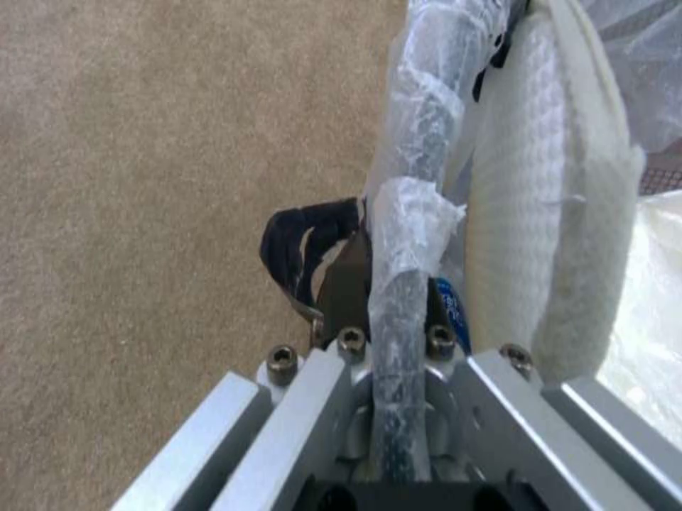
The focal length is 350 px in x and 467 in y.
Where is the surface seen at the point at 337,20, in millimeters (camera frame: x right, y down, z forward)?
(-3, -315, 609)

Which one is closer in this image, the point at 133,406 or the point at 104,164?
the point at 133,406

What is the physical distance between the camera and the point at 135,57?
0.467 m

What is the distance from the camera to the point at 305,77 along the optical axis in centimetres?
54.6

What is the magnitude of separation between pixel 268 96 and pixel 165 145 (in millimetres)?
154

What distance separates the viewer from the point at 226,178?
1.486 ft

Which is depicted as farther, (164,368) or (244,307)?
(244,307)

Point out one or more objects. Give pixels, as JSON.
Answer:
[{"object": "slipper", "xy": [547, 213]}]

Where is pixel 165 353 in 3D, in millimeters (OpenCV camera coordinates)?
(-185, 76, 369)

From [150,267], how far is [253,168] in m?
0.160

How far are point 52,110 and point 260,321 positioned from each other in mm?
315

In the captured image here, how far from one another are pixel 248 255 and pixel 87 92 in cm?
25.6

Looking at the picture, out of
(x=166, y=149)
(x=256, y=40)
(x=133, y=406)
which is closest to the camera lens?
(x=133, y=406)

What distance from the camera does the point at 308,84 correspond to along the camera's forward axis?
1.784ft

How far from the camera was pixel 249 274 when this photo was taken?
1.387 feet

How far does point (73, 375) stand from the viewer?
339 mm

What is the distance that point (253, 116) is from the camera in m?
0.495

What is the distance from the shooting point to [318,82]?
551 mm
